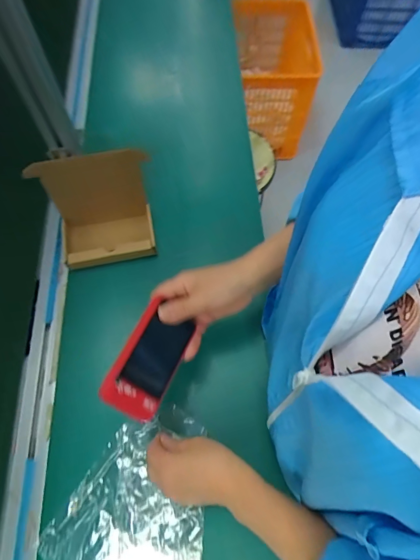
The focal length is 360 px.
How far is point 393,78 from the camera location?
8.39 inches

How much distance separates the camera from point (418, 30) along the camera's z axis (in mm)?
216

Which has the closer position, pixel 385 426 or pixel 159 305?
pixel 385 426

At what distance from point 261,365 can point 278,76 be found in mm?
1466

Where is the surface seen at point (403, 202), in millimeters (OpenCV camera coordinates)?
(94, -38, 173)

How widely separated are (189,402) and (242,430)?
77mm

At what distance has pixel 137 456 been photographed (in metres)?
0.430

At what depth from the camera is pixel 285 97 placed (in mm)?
1584

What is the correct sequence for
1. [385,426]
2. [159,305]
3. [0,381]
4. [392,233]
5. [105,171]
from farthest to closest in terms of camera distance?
[0,381] > [105,171] > [159,305] > [392,233] > [385,426]

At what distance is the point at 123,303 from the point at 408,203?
0.539 metres

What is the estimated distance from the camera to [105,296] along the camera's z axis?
61.2cm

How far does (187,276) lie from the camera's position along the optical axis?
1.295ft

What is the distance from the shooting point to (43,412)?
17.85 inches

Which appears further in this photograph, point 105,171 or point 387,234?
point 105,171

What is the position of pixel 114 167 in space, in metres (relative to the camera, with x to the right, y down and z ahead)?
(-0.132, -0.157, 0.494)

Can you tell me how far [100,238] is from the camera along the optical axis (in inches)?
22.62

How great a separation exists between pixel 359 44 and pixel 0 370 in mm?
2767

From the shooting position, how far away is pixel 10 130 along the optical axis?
0.685 meters

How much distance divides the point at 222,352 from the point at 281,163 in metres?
1.549

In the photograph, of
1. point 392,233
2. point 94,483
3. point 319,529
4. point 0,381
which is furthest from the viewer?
point 0,381

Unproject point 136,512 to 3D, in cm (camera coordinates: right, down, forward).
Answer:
(-8.3, 26.5, 40.6)

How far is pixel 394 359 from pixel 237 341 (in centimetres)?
35.3

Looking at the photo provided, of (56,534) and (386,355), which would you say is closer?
(386,355)
